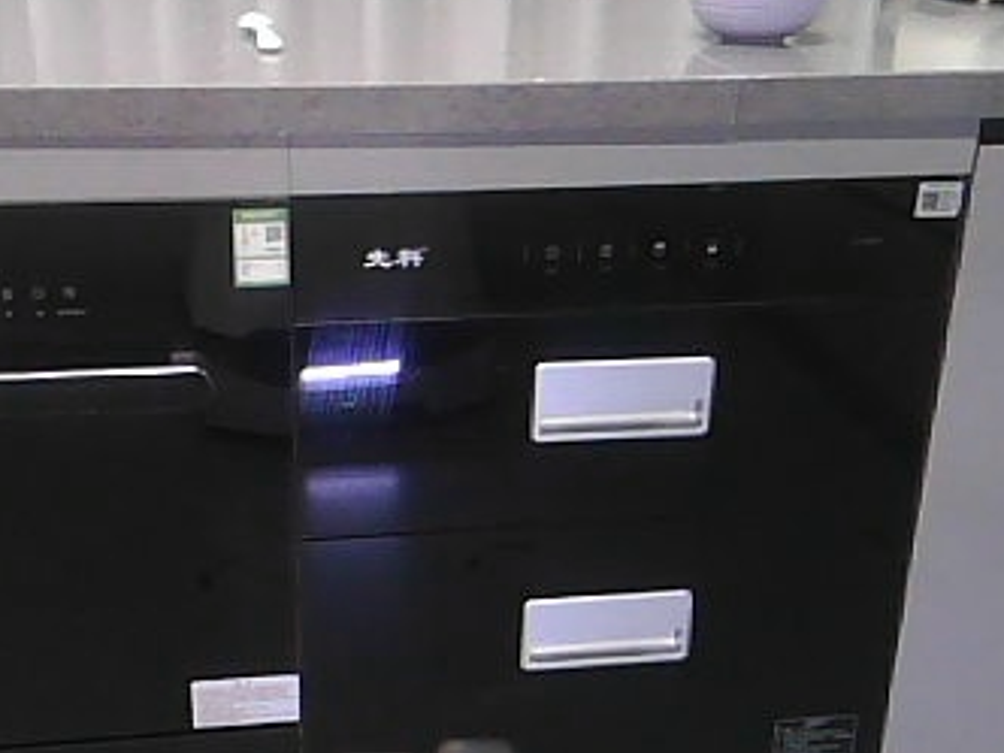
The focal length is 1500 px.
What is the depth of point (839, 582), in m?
1.456
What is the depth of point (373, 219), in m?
1.238
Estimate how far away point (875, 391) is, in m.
1.373
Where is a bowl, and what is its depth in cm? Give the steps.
Pixel: (745, 4)
Edges: (691, 4), (821, 4)
Size in the image = 821 - 691 = 130 px
True size: about 11.5 cm
Depth = focal length * true size / size in the image = 1500 * 11.5 / 130 = 132.7 cm
